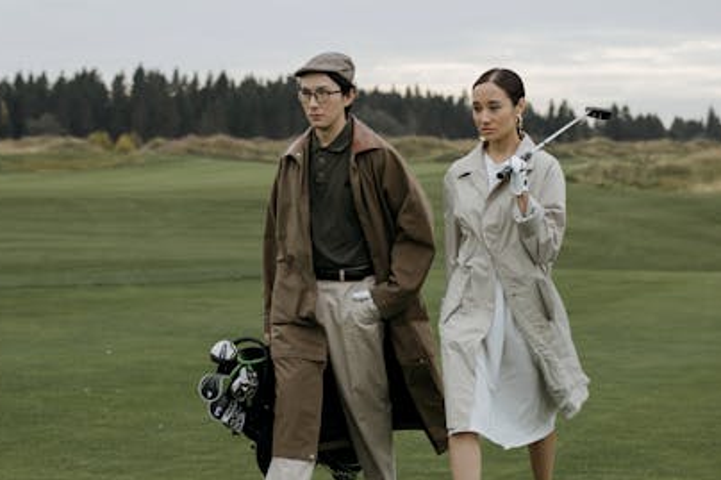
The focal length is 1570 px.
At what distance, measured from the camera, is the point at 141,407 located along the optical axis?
41.0ft

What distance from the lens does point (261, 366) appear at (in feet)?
26.5

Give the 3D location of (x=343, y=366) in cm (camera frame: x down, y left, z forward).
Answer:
(65, 9, 807)

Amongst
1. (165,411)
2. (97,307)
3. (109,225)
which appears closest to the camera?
(165,411)

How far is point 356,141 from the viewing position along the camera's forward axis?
8003 millimetres

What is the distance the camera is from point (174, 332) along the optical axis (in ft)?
60.1

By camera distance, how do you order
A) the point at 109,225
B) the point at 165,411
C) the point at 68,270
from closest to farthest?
1. the point at 165,411
2. the point at 68,270
3. the point at 109,225

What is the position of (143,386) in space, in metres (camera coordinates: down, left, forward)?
(1.28, 1.89, 13.71)

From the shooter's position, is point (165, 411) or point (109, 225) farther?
point (109, 225)

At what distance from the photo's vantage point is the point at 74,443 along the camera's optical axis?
35.6ft

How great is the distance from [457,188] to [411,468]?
3220 millimetres

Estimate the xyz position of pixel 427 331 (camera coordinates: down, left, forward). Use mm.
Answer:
(469, -345, 8100)

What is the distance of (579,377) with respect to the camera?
786 centimetres

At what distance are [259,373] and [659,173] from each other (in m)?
58.0

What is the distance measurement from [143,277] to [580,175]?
3946 cm

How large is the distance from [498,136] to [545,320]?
934 millimetres

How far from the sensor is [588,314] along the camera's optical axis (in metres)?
21.5

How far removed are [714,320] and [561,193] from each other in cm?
1394

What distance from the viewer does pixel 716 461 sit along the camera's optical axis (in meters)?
10.2

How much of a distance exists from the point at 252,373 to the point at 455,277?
1.18m

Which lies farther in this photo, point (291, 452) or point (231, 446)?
point (231, 446)

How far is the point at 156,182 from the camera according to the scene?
59731 millimetres

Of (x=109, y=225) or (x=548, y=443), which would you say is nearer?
(x=548, y=443)
